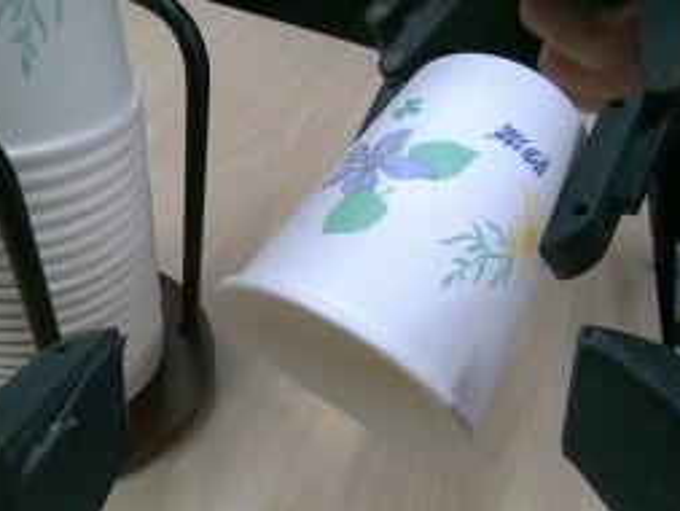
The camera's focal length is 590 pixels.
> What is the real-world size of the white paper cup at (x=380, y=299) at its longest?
3.5 in or so.
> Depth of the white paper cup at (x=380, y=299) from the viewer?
The white paper cup at (x=380, y=299) sits about 4.3 in away.
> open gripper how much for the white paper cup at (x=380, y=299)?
About 2.1 in.
